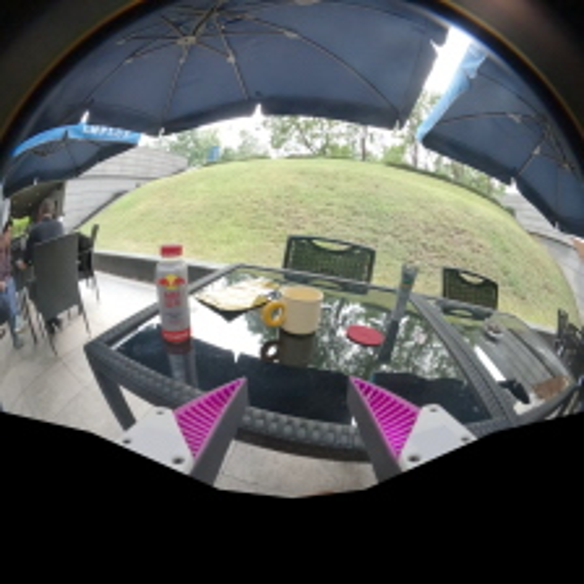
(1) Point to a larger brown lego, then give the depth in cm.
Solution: larger brown lego not visible
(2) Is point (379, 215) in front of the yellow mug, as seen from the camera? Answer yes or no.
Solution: no
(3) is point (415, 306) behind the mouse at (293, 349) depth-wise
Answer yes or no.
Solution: not visible
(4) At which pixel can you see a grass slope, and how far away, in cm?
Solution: (314, 204), 385.8 centimetres
